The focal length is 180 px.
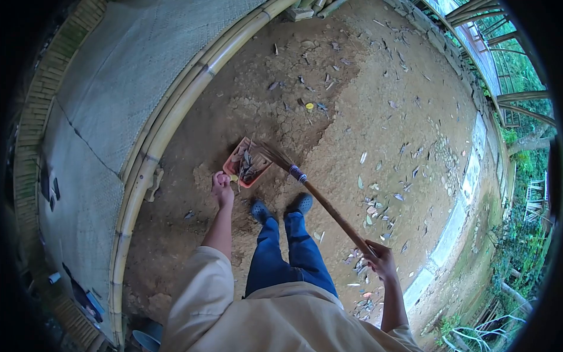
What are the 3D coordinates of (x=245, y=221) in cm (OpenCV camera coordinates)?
(-27.2, 34.2, 131.4)

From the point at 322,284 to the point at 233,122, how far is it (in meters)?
1.162

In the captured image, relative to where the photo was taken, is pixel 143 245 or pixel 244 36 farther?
pixel 143 245

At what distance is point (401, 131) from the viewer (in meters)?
1.398

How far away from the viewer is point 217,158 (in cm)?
125.9

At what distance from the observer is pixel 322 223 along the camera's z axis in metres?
1.370

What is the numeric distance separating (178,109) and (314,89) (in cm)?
105.4

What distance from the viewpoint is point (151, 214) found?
115.8 cm

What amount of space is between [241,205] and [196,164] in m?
0.452

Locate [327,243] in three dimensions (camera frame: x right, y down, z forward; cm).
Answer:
(37.3, 55.5, 138.9)

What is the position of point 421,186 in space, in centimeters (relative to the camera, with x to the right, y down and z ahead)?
(143.6, 9.7, 146.6)

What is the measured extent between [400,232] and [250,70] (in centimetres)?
200.1

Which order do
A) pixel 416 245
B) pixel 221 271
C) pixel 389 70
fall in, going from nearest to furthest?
pixel 221 271 < pixel 389 70 < pixel 416 245

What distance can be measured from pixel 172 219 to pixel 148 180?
26.92 inches

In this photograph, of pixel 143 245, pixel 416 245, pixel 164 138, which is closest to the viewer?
pixel 164 138

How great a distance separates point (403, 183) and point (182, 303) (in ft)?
5.890

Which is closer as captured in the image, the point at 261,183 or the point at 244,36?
the point at 244,36

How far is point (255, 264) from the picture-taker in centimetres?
67.9

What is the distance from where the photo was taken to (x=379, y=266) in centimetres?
38.5

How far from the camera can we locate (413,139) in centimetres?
144.1

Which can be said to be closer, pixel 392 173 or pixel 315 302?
pixel 315 302

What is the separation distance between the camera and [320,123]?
1311 millimetres

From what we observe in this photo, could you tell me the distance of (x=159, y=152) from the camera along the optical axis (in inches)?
25.40
